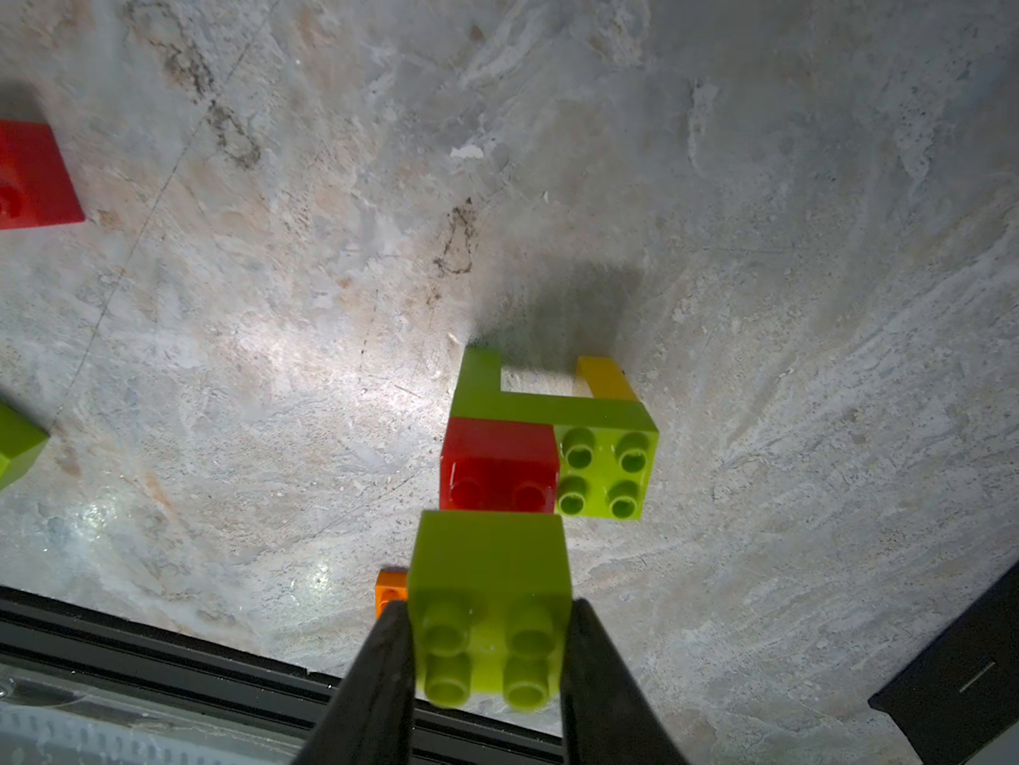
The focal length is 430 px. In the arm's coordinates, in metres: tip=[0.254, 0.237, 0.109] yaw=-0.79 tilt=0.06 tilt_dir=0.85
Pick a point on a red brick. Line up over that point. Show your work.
Red brick: at (495, 458)
Going straight down, the gripper lands at: (484, 623)
Error right in the image ≈ 0.003 m
Error up in the image ≈ 0.024 m
Image right, in the arm's axes = (cos(yaw), sin(yaw)) = (cos(-0.79), sin(-0.79)) = (0.704, -0.710)
Image up, in the arm's axes = (-sin(yaw), cos(yaw)) = (0.710, 0.704)
Move = error right · image right + error up · image up = 0.003 · (0.704, -0.710) + 0.024 · (0.710, 0.704) = (0.019, 0.015) m
New position = tip + move = (0.254, 0.237) + (0.019, 0.015) = (0.273, 0.252) m
Distance to move = √(0.019² + 0.015²) = 0.024 m
Already lined up (within 0.02 m)? 0.024 ≥ 0.02, so no
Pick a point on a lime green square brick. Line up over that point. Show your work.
Lime green square brick: at (491, 557)
Going straight down, the gripper lands at: (484, 623)
Error right in the image ≈ 0.001 m
Error up in the image ≈ 0.021 m
Image right, in the arm's axes = (cos(yaw), sin(yaw)) = (cos(-0.79), sin(-0.79)) = (0.704, -0.710)
Image up, in the arm's axes = (-sin(yaw), cos(yaw)) = (0.710, 0.704)
Move = error right · image right + error up · image up = 0.001 · (0.704, -0.710) + 0.021 · (0.710, 0.704) = (0.016, 0.014) m
New position = tip + move = (0.254, 0.237) + (0.016, 0.014) = (0.270, 0.251) m
Distance to move = √(0.016² + 0.014²) = 0.021 m
Already lined up (within 0.02 m)? 0.021 ≥ 0.02, so no
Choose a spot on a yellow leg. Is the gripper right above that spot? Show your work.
Yellow leg: at (602, 378)
Going straight down, the gripper lands at: (484, 623)
Error right in the image ≈ 0.044 m
Error up in the image ≈ 0.021 m
Image right, in the arm's axes = (cos(yaw), sin(yaw)) = (cos(-0.79), sin(-0.79)) = (0.704, -0.710)
Image up, in the arm's axes = (-sin(yaw), cos(yaw)) = (0.710, 0.704)
Move = error right · image right + error up · image up = 0.044 · (0.704, -0.710) + 0.021 · (0.710, 0.704) = (0.046, -0.016) m
New position = tip + move = (0.254, 0.237) + (0.046, -0.016) = (0.300, 0.221) m
Distance to move = √(0.046² + (-0.016)²) = 0.049 m
Lined up (within 0.02 m)? 0.049 ≥ 0.02, so no
